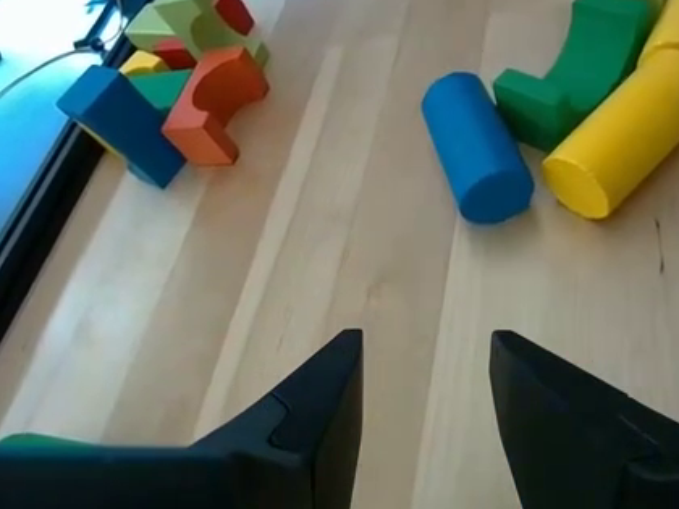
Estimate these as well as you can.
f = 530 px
**Tell me the distance from the camera to the surface at <282, 201>.
A) 185 mm
B) 259 mm
C) 363 mm**
B

**Looking at this photo, would you say the surface at <7, 60> is nearer to the camera than the surface at <147, 236>?
A) Yes
B) No**
B

**Measure how far the surface at <282, 201> and the surface at <159, 63> are from each other.
A) 256 mm
B) 133 mm**
B

**Looking at this photo, what's the depth of the surface at <54, 16>?
A) 2888 mm
B) 6313 mm
C) 1321 mm**
A

**Check whether the surface at <450, 364> lies at a greater depth than the surface at <52, 315>.
A) No
B) Yes**
A

**Checking: how far is the surface at <159, 63> from my camera right now?
A) 182 mm
B) 59 mm
C) 104 mm
D) 321 mm**
D

**Estimate the true distance between the surface at <7, 60> and the surface at <450, 364>.
A) 14013 mm
B) 28673 mm
C) 6848 mm
D) 3347 mm**
D

